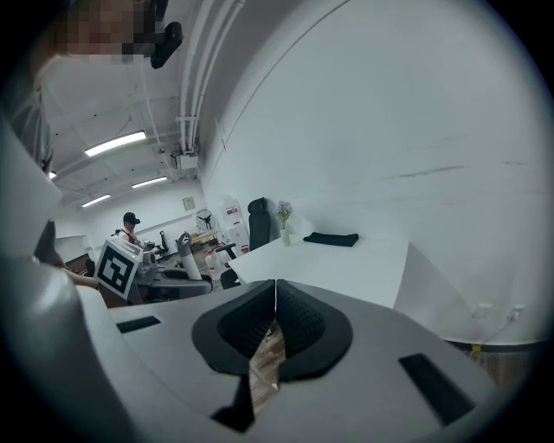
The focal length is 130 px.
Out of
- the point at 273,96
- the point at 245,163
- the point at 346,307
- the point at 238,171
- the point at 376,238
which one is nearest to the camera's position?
the point at 346,307

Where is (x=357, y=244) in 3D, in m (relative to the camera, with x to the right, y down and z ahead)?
(0.429, 0.141, 0.641)

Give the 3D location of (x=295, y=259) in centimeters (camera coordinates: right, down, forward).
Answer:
(9.8, 22.6, 70.4)

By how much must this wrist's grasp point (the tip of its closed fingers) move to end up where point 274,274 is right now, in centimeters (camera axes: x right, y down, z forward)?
(-0.8, 22.1, 50.0)

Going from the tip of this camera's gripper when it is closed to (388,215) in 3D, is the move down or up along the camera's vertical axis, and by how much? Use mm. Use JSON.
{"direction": "up", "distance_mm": 70}

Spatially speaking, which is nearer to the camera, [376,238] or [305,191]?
[376,238]

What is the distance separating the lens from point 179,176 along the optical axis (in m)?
4.38

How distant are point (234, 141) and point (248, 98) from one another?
624mm

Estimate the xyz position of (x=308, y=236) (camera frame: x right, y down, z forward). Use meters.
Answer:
(0.222, 0.132, 0.931)

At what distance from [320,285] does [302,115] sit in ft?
3.14

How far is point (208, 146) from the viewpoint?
8.661 ft

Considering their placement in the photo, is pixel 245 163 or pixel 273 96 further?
pixel 245 163

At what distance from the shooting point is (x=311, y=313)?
0.217ft

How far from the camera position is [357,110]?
18.37 inches

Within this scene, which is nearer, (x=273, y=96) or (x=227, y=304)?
(x=227, y=304)

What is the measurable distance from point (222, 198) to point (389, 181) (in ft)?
6.97

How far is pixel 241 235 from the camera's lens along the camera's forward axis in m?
2.09

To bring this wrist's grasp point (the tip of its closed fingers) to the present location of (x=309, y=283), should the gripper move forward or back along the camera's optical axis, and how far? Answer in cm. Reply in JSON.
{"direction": "forward", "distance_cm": 37.1}

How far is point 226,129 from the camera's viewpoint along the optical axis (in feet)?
5.40

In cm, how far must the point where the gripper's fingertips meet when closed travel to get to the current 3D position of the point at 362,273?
48.0

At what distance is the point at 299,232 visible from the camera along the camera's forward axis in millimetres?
1104

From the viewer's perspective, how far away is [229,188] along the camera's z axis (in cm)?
219.3

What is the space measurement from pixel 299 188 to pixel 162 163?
5.06 meters

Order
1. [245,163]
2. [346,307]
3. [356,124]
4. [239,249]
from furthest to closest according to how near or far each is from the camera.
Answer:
[239,249] > [245,163] > [356,124] > [346,307]

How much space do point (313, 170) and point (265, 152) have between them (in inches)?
22.28

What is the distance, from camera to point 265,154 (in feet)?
3.76

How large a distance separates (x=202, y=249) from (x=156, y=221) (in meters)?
2.36
